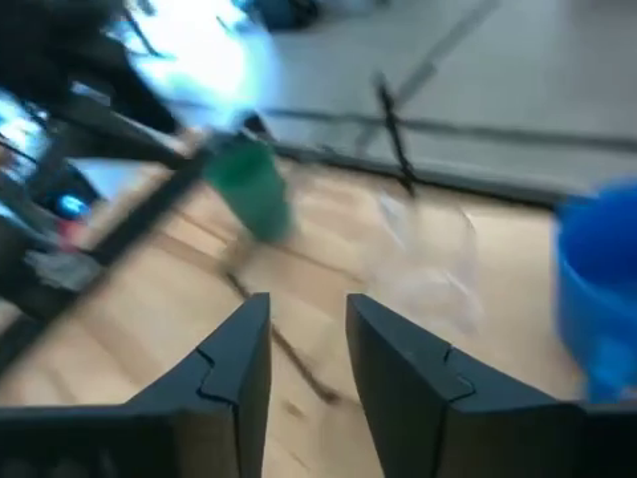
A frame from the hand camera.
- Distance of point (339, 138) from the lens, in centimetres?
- about 224.3 cm
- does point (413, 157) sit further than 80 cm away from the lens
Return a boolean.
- true
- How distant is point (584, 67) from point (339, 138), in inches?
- about 43.5 in
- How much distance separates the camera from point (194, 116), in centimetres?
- about 303.5 cm
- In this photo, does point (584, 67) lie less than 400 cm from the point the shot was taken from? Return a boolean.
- true
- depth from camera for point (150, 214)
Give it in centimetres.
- about 65.0 cm
